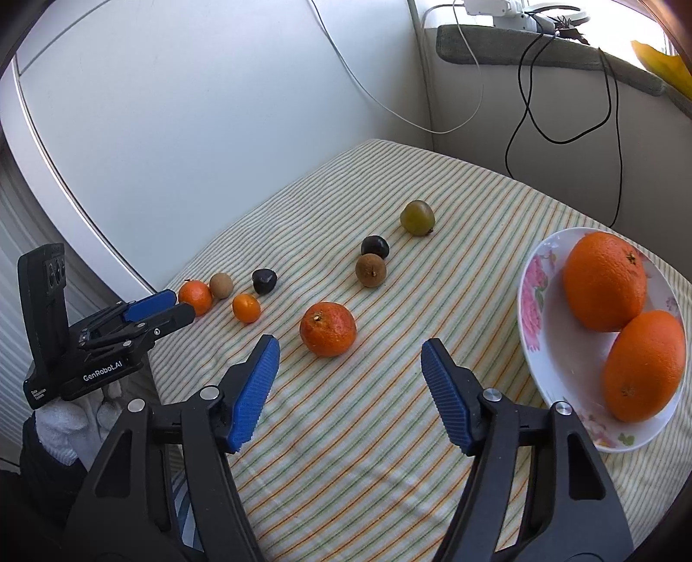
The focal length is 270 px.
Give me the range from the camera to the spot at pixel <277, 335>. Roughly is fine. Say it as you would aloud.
Two hundred seven millimetres
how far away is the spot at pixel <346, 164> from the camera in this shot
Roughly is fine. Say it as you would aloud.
Three hundred sixty-six millimetres
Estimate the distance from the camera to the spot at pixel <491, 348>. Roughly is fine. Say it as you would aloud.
One hundred fifty-eight millimetres
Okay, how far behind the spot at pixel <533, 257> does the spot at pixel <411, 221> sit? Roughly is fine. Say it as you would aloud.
Eighty-two millimetres
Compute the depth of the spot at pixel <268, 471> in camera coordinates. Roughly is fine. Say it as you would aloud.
One hundred thirty-four millimetres
